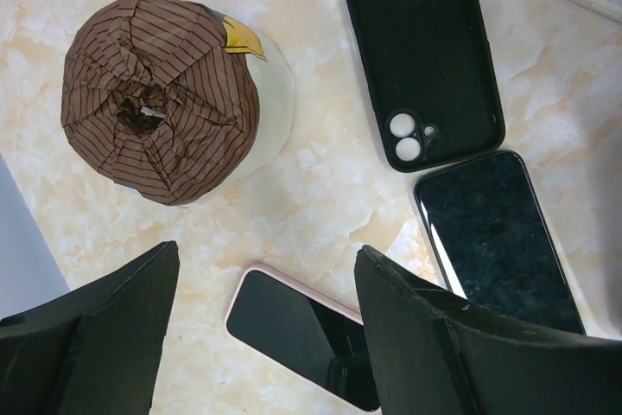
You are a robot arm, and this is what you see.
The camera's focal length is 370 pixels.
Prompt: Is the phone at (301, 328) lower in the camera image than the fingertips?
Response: Yes

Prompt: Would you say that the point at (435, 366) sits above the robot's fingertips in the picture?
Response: No

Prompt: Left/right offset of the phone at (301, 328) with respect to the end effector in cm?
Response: Right: 3.2 centimetres

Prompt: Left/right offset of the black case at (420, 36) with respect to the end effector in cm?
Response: Right: 10.6 centimetres

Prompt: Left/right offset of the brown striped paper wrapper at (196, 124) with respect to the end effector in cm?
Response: Left: 3.5 centimetres

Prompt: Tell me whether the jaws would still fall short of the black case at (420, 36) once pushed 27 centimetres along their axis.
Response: No

